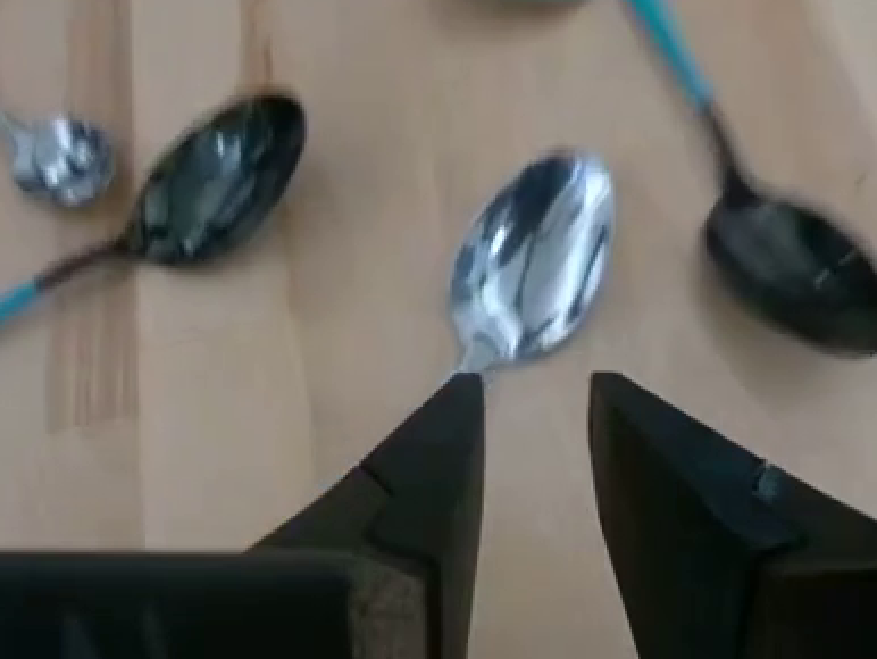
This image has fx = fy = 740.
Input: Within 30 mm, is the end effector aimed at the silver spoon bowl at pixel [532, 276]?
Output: Yes.
